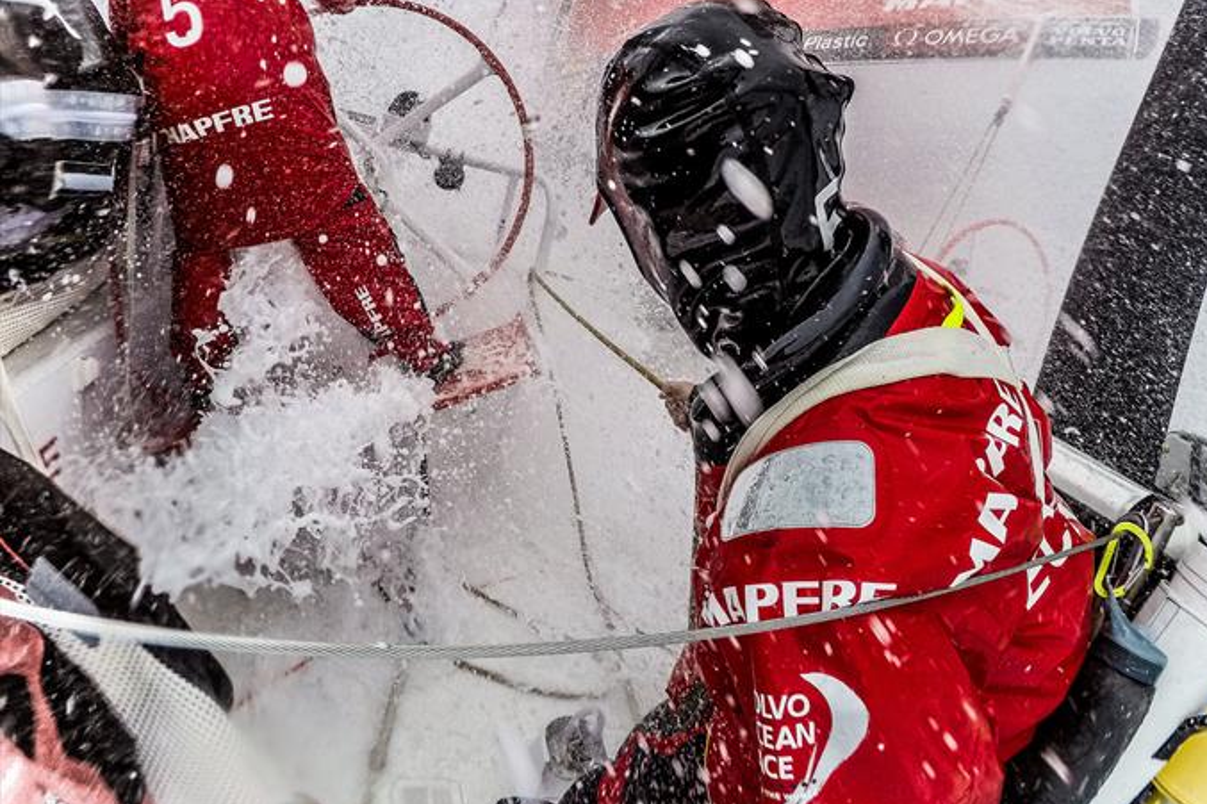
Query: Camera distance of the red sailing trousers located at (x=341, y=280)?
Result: Roughly 10.6 ft
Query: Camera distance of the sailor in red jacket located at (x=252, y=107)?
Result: Roughly 9.9 ft
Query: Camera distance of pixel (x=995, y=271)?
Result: Roughly 13.2 ft
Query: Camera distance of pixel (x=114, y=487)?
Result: Roughly 9.2 ft
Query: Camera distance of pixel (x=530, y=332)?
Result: Roughly 11.4 ft
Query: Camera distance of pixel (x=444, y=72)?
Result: Roughly 11.4 ft
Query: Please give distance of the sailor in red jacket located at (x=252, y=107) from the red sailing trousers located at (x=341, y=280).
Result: Roughly 1.6 ft
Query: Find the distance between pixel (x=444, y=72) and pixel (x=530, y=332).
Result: Roughly 2.5 ft
